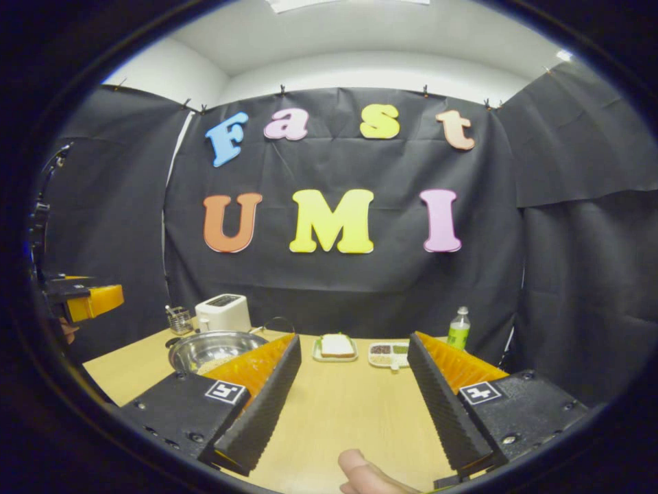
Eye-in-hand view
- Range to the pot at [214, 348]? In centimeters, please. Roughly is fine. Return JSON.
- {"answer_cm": 51}
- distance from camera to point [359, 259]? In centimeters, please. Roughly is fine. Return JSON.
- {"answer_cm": 92}
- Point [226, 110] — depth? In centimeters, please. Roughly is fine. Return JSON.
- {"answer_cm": 92}
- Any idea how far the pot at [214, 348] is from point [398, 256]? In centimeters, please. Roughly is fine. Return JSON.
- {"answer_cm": 79}
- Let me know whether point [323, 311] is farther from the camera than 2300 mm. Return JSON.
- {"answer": false}
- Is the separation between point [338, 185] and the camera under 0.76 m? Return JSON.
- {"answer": false}
